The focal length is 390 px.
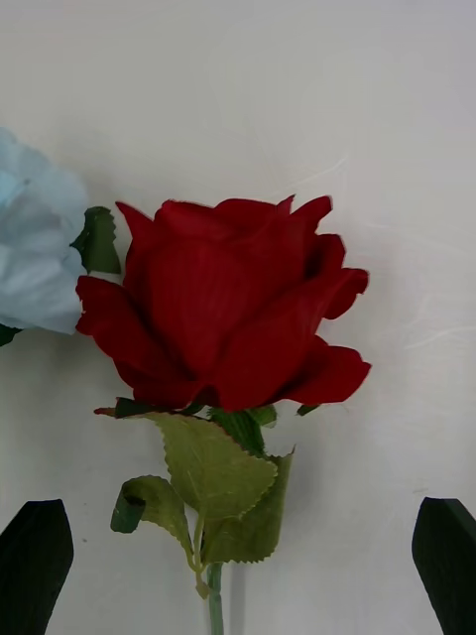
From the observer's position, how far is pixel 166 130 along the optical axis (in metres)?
0.154

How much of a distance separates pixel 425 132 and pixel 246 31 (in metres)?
0.080

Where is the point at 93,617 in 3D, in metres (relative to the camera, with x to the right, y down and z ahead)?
(-0.063, 0.136, 0.176)

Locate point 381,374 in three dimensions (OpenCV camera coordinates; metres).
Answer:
(0.060, 0.023, 0.159)

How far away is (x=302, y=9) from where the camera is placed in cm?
14.8

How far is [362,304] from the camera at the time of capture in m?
0.157

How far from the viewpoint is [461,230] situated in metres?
0.152

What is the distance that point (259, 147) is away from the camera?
0.153m

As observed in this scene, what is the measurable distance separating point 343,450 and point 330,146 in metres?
0.123

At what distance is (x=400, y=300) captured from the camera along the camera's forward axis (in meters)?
0.156

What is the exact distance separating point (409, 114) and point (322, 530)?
173 mm

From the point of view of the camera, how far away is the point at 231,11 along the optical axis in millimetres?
149

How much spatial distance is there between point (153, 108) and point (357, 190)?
0.087 m

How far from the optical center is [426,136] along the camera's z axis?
14.9cm

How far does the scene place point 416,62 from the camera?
5.79 inches

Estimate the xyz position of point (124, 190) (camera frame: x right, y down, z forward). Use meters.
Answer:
(-0.044, -0.052, 0.157)

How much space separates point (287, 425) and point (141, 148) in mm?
128

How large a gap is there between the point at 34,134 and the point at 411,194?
0.153m
